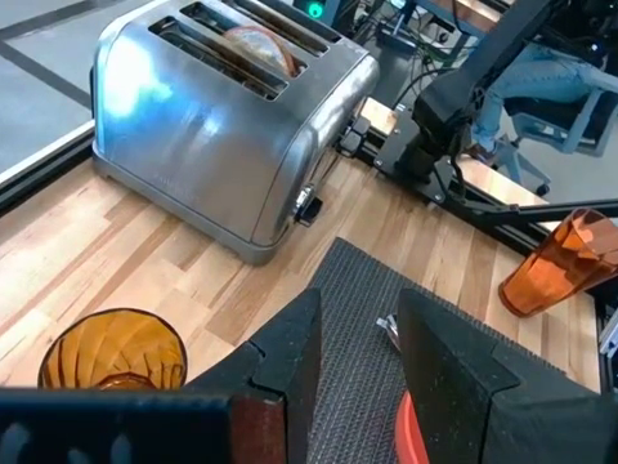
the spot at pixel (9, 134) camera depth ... 1.604 m
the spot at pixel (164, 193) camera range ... 0.479 m
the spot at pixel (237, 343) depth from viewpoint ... 0.437 m
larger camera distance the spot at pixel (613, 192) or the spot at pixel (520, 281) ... the spot at pixel (613, 192)
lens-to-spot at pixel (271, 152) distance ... 0.393 m
